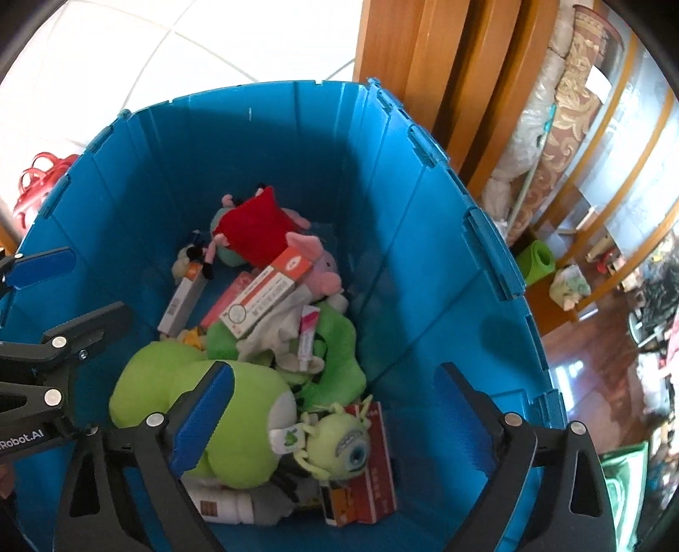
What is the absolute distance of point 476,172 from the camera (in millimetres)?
684

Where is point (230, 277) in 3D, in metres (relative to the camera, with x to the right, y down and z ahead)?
(-0.182, -0.021, 0.435)

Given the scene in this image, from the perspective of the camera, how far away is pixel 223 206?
0.445m

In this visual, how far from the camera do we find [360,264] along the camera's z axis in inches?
14.15

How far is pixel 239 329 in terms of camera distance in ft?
1.021

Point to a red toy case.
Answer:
(38,187)

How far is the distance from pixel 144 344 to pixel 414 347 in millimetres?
365

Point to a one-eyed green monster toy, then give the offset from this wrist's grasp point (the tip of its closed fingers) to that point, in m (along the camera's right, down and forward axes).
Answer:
(344, 442), offset (0.007, 0.095, 0.070)

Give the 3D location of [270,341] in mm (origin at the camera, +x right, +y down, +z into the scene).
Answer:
(-79, 63, 311)

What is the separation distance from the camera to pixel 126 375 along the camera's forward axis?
19.5cm

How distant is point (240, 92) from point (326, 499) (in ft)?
1.742

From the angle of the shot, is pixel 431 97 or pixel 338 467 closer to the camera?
pixel 338 467

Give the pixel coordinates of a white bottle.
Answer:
[221,508]

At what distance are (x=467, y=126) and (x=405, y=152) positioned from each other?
0.526m

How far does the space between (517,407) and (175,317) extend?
1.416ft

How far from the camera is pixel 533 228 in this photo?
92.5cm

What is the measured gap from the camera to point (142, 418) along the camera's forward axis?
0.179 meters

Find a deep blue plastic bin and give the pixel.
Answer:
(425, 255)

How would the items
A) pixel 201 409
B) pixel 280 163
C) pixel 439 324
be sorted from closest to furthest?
pixel 201 409, pixel 439 324, pixel 280 163

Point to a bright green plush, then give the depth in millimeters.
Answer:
(249, 418), 188 millimeters

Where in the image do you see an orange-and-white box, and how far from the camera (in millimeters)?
[267,293], 319 millimeters

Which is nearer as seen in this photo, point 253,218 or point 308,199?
point 253,218

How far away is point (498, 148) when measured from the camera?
1.969 ft
